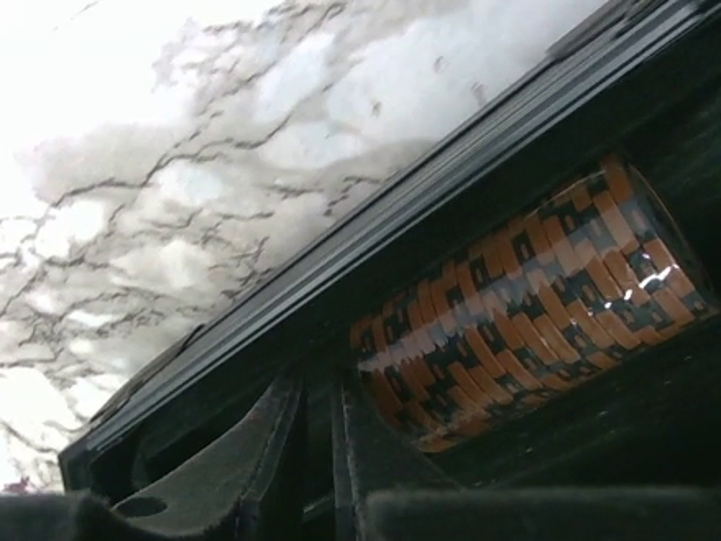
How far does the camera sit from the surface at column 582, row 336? approximately 5.0 inches
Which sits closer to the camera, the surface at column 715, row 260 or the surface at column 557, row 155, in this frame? the surface at column 557, row 155
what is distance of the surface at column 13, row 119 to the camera approximately 7.5 inches
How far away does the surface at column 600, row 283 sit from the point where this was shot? approximately 4.8 inches
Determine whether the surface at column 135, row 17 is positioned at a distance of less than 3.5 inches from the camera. no
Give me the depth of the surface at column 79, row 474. approximately 6.9 inches
